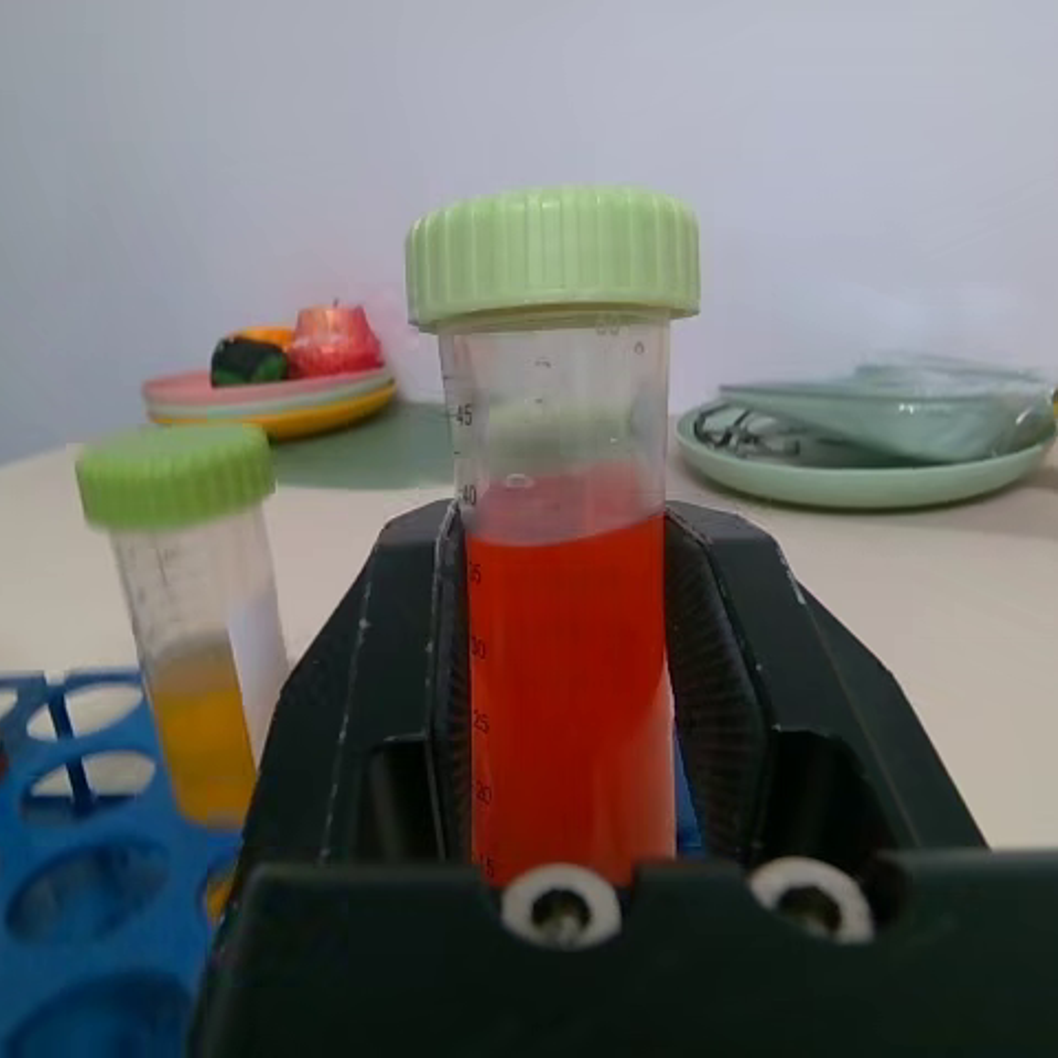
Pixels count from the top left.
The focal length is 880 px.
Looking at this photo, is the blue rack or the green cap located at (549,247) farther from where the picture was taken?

blue rack

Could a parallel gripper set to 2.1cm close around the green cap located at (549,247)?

Yes

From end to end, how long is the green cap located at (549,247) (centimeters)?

3

